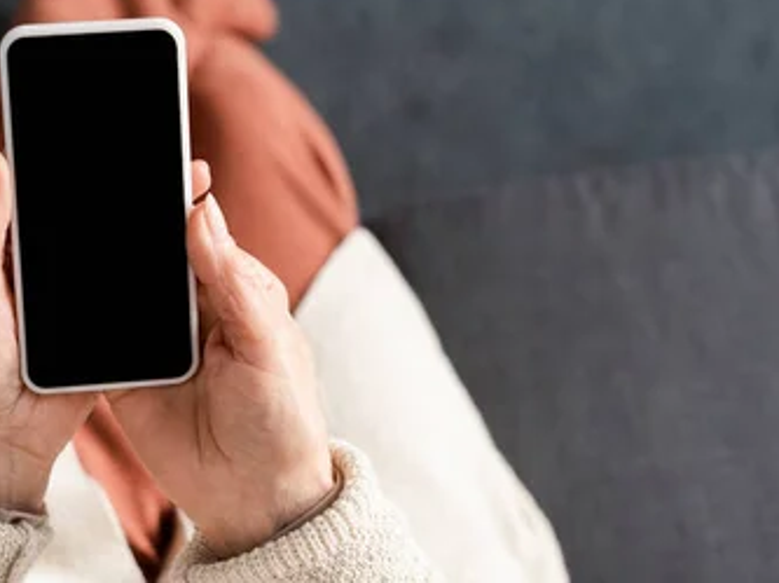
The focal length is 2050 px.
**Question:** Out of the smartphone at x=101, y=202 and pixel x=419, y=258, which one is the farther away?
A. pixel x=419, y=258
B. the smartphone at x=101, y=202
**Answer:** A. pixel x=419, y=258

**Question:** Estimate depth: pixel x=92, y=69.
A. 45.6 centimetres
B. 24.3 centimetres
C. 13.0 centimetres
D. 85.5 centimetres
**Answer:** D. 85.5 centimetres

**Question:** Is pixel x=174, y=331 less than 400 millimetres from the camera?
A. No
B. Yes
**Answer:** A. No

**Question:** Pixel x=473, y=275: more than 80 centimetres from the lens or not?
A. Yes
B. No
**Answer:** A. Yes

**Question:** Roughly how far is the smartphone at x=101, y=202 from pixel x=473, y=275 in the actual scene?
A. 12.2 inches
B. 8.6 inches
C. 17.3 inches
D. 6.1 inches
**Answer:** A. 12.2 inches

